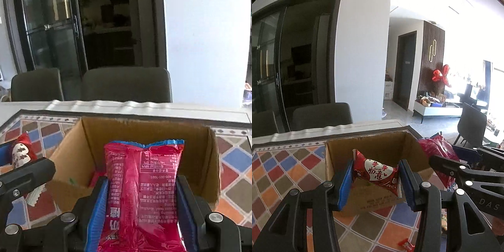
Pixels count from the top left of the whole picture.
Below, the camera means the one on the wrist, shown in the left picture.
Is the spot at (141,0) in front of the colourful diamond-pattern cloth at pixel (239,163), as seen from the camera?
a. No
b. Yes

a.

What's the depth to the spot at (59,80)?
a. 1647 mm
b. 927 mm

b.

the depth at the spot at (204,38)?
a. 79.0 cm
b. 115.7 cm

b.

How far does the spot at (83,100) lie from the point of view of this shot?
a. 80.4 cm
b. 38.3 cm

a.

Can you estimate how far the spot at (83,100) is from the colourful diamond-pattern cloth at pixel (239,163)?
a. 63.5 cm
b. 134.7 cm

a.

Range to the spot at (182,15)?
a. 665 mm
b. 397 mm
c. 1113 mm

c.

